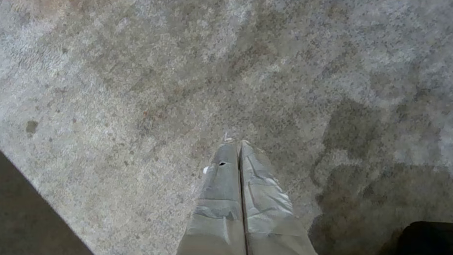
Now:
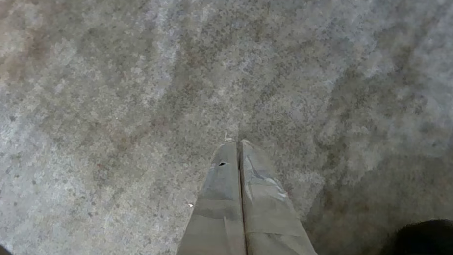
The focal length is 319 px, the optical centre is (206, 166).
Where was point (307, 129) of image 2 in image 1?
[362, 114]
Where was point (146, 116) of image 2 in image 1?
[203, 71]
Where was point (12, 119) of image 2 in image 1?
[65, 51]
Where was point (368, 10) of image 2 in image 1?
[447, 3]
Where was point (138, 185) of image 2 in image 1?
[182, 141]
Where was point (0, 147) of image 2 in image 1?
[46, 78]
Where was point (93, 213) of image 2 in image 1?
[129, 162]
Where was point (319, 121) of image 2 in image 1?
[376, 107]
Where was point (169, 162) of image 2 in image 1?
[218, 123]
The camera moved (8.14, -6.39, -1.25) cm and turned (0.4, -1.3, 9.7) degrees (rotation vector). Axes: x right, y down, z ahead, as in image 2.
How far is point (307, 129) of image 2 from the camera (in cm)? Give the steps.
Same point in image 1: (362, 114)
Lens distortion: small
With the camera's turn undone = (362, 114) rotated by (-0.4, 1.3, -9.7) degrees = (360, 89)
Disparity in x = 360 − 307 = 53 px
Pixels from centre = 360 − 206 = 154 px
Depth = (focal length × move right − pixels from centre × move ahead) ÷ disparity = (319 × 8.14 − 154 × (-1.25)) ÷ 53 = (2596.66 − (-192.5)) ÷ 53 = 2789.16 ÷ 53 = 52.6 cm
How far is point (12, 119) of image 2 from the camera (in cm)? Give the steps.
Same point in image 1: (65, 51)
Lens distortion: small
With the camera's turn undone = (65, 51) rotated by (-0.4, 1.3, -9.7) degrees = (57, 79)
Disparity in x = 57 − 12 = 45 px
Pixels from centre = 57 − 206 = -149 px
Depth = (focal length × move right − pixels from centre × move ahead) ÷ disparity = (319 × 8.14 − (-149) × (-1.25)) ÷ 45 = (2596.66 − 186.25) ÷ 45 = 2410.41 ÷ 45 = 53.6 cm
